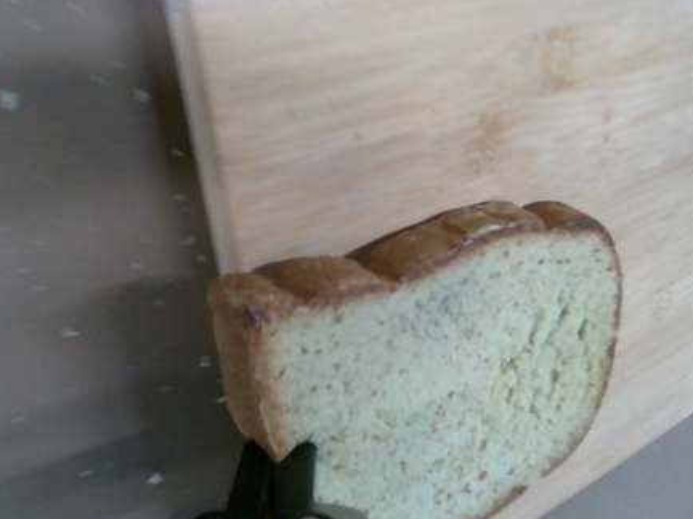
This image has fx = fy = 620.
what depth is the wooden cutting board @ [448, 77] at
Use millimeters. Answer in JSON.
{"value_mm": 168}
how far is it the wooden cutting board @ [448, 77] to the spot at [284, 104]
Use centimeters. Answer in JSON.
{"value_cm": 4.9}
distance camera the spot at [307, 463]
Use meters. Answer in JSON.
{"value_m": 0.145}
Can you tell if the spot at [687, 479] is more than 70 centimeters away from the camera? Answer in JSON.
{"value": false}
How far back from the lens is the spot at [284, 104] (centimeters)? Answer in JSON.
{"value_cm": 14.6}
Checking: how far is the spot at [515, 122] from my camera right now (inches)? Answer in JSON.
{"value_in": 7.3}
